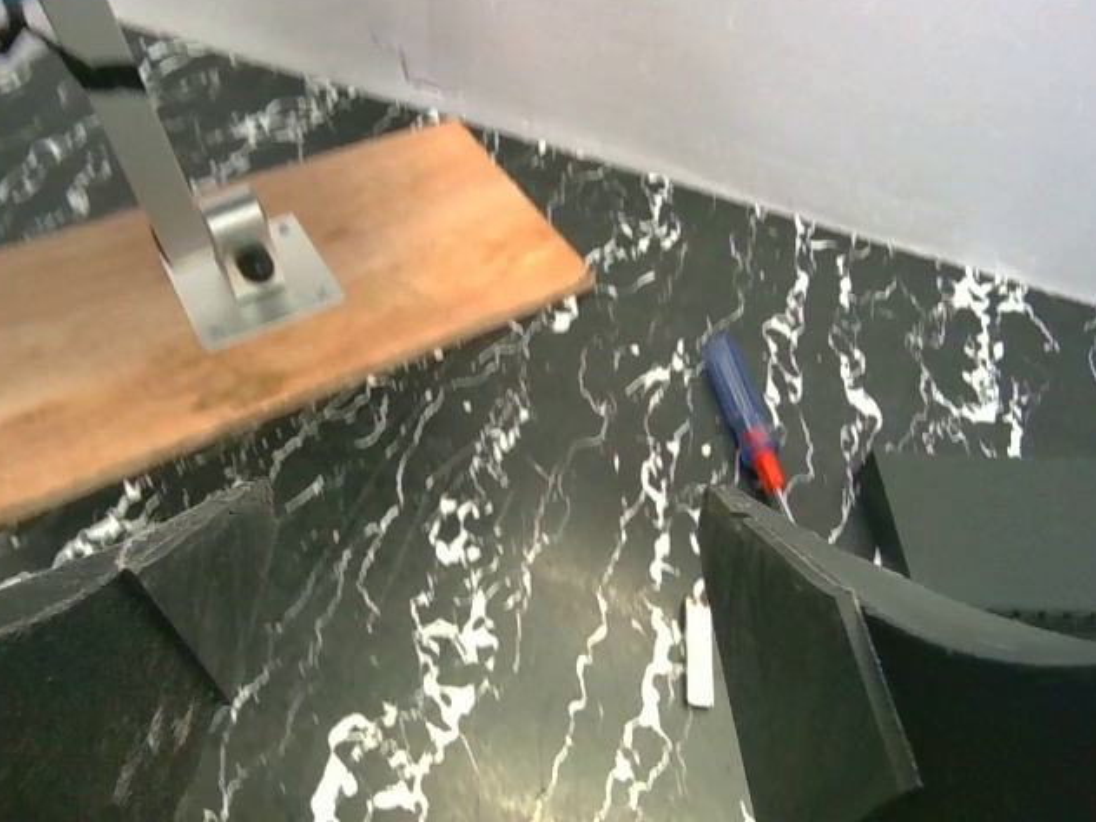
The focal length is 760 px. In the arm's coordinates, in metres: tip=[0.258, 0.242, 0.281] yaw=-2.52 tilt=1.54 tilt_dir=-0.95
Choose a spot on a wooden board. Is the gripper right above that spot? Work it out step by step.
Wooden board: pixel (68, 388)
Where the gripper would land: (493, 792)
Gap right in the picture: about -0.266 m
Gap up in the picture: about 0.225 m
Picture right, in the arm's axes = (cos(yaw), sin(yaw)) = (cos(-2.52), sin(-2.52)) = (-0.813, -0.582)
Picture up, in the arm's axes = (-sin(yaw), cos(yaw)) = (0.582, -0.813)
Move = gap right * picture right + gap up * picture up = -0.266 * (-0.813, -0.582) + 0.225 * (0.582, -0.813) = (0.347, -0.028) m
New position = tip + move = (0.258, 0.242) + (0.347, -0.028) = (0.605, 0.214) m
Length of the move = sqrt(0.347^2 + (-0.028)^2) = 0.348 m
Lined up (within 0.02 m)? 0.348 >= 0.02, so no
